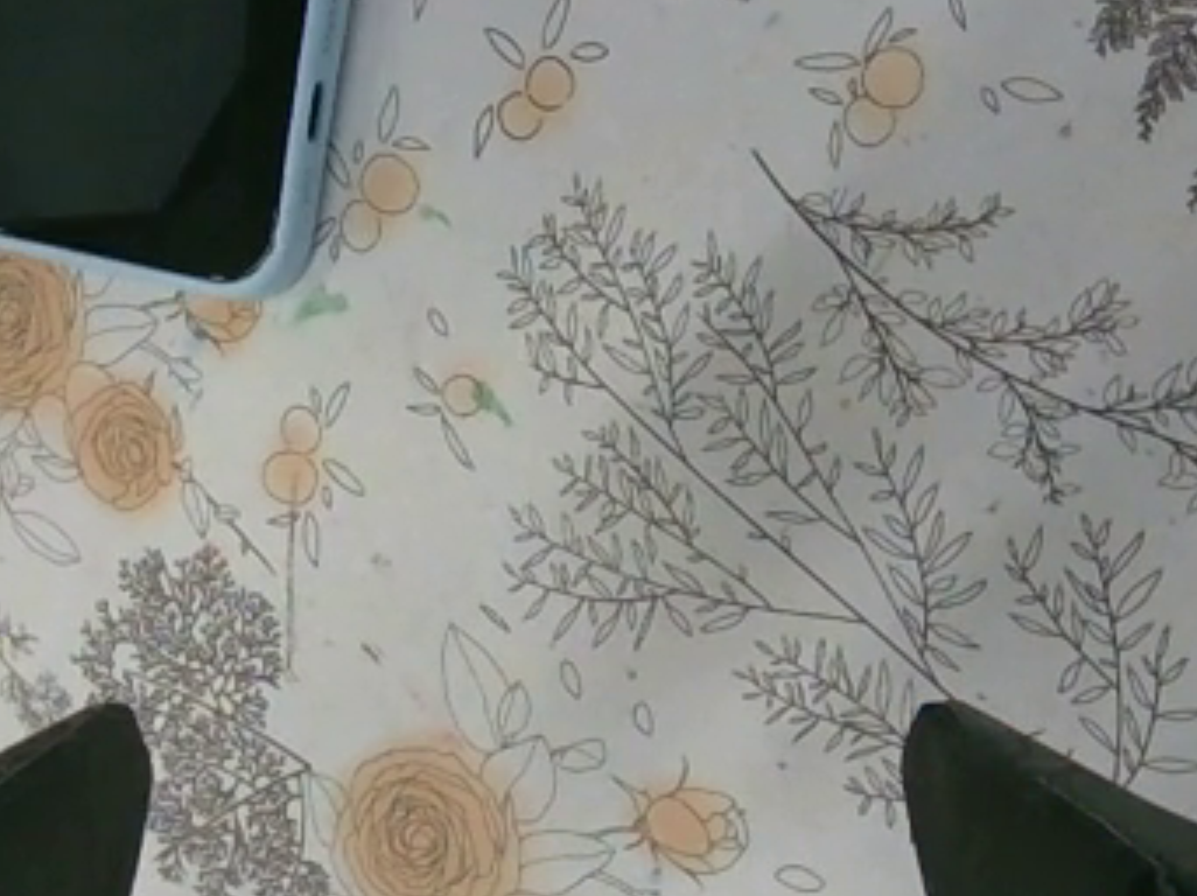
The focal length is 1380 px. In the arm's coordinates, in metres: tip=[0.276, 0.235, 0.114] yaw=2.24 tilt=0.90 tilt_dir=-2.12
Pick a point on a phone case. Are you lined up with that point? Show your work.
Phone case: at (288, 257)
Going straight down, the gripper lands at: (752, 652)
Error right in the image ≈ -0.088 m
Error up in the image ≈ 0.074 m
Image right, in the arm's axes = (cos(yaw), sin(yaw)) = (cos(2.24), sin(2.24)) = (-0.620, 0.784)
Image up, in the arm's axes = (-sin(yaw), cos(yaw)) = (-0.784, -0.620)
Move = error right × image right + error up × image up = -0.088 × (-0.620, 0.784) + 0.074 × (-0.784, -0.620) = (-0.003, -0.115) m
Target = tip + move = (0.276, 0.235) + (-0.003, -0.115) = (0.273, 0.120) m
Length of the move = √((-0.003)² + (-0.115)²) = 0.115 m
Lined up (within 0.02 m)? 0.115 ≥ 0.02, so no
